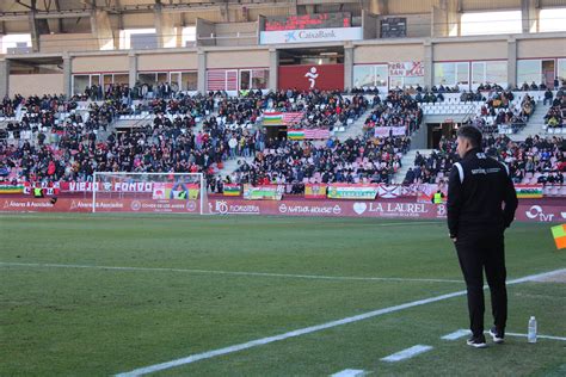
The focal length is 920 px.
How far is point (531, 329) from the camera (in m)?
8.54
